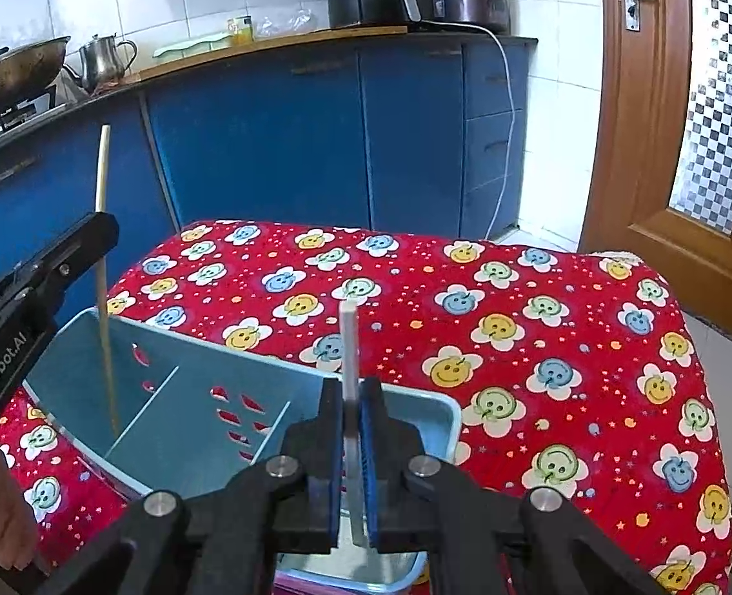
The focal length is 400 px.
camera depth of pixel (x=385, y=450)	9 centimeters
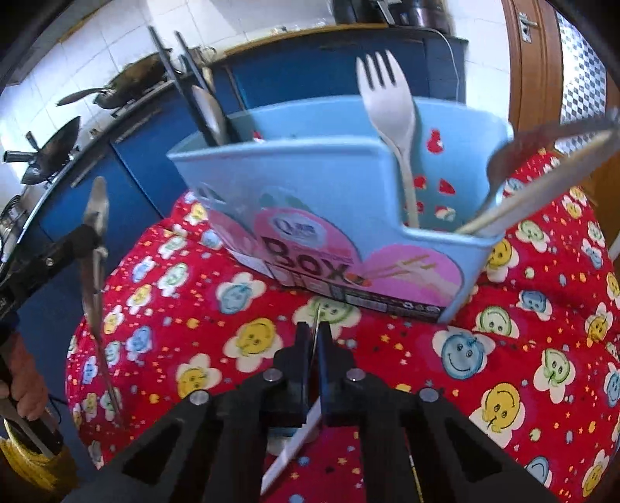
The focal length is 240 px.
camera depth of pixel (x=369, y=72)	9 centimeters
